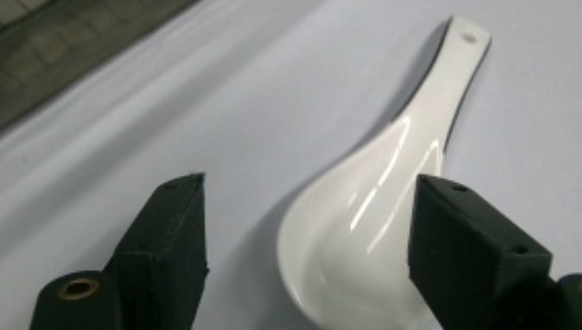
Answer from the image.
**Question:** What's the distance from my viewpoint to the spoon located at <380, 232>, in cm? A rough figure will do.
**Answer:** about 13cm

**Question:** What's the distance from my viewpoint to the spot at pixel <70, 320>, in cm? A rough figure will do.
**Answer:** about 6cm

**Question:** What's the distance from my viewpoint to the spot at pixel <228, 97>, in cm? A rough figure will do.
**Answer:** about 15cm

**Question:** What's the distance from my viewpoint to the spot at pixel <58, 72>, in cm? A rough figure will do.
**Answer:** about 13cm

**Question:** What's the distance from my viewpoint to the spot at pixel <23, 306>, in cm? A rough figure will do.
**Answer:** about 11cm

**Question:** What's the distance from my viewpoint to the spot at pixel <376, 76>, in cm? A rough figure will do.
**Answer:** about 16cm

